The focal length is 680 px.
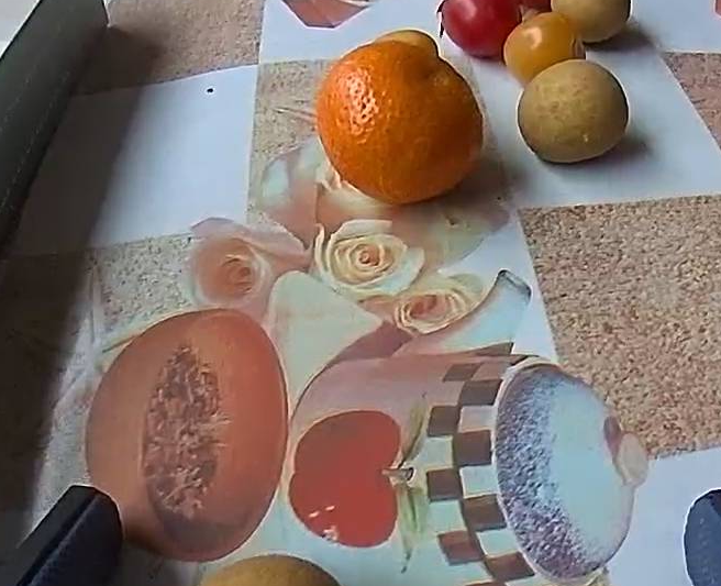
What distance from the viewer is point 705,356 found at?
5.04 inches

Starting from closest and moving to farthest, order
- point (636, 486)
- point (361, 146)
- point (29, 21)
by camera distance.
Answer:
point (636, 486) → point (361, 146) → point (29, 21)

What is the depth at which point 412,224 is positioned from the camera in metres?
0.15

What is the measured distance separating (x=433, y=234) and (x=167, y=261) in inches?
2.39

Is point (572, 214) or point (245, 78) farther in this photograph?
point (245, 78)

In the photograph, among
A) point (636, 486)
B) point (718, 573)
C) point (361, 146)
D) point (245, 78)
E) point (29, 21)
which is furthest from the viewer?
point (245, 78)

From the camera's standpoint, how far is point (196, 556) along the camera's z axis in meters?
0.11

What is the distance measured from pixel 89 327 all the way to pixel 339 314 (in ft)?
0.18

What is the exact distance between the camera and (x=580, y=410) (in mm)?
124

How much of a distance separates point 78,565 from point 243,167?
0.11 metres

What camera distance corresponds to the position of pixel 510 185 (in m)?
0.16

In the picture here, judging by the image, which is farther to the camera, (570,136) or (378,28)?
(378,28)

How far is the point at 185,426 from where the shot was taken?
126 millimetres

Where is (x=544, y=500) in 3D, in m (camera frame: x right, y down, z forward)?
(0.032, 0.037, 0.114)

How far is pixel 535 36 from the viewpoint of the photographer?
16.8 centimetres

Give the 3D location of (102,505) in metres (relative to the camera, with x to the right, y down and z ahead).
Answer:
(-0.043, 0.035, 0.104)

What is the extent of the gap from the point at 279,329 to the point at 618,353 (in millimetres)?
69

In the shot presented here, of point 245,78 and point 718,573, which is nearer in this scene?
point 718,573

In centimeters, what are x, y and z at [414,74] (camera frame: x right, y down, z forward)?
(1.1, -4.6, 13.8)

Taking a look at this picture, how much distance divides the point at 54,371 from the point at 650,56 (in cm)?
19.1

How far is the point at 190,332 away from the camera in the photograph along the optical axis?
0.14 metres

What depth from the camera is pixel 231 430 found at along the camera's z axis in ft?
0.41

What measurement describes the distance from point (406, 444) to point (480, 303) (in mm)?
35
